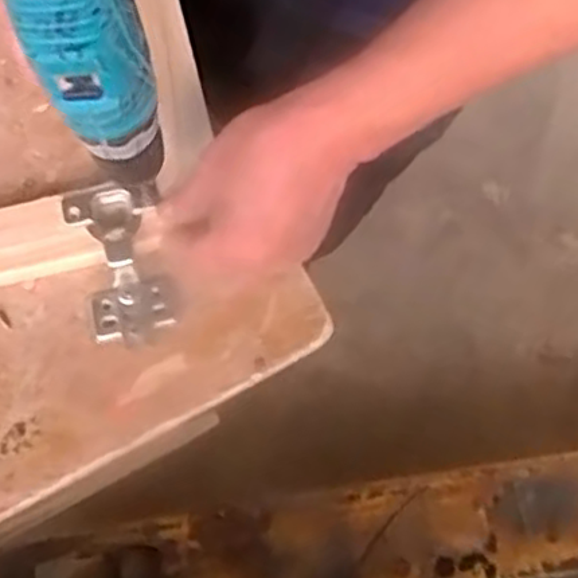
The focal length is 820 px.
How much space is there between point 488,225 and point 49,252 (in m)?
1.021

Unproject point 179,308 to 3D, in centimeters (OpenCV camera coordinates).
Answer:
(-6.9, 1.1, 50.8)

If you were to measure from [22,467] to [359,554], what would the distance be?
72.2 centimetres

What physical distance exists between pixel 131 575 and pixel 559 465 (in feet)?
1.991

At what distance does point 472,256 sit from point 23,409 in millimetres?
1022

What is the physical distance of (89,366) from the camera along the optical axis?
50.1 cm

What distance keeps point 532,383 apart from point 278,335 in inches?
36.62

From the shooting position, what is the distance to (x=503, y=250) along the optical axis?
139.7 centimetres

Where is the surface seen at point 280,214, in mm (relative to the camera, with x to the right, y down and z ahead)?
(-5, -41, 435)

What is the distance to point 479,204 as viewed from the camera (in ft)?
4.603

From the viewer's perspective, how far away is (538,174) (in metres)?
1.420

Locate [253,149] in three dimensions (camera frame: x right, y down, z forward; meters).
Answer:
(-0.020, -0.077, 0.439)

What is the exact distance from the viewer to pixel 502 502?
1.158 m

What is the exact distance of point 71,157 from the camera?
0.549 meters

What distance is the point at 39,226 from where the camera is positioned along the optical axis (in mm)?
503

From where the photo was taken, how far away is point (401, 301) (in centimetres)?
137.7

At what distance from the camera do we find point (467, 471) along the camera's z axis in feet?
3.829
